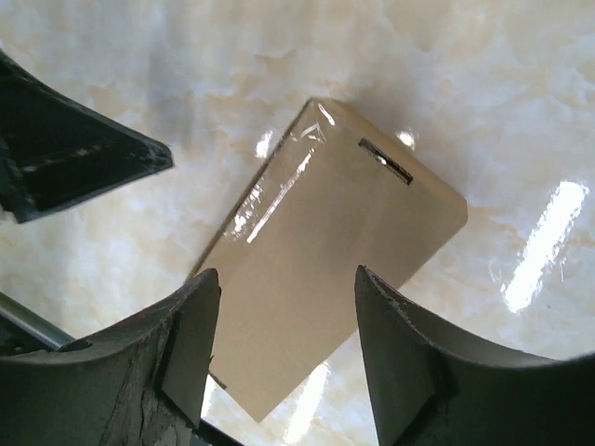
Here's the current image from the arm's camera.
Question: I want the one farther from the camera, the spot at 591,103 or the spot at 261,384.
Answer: The spot at 261,384.

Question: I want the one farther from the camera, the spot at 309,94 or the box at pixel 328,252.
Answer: The spot at 309,94.

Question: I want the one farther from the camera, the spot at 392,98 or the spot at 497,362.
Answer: The spot at 392,98.

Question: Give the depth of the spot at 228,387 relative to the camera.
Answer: ~23.3 centimetres.

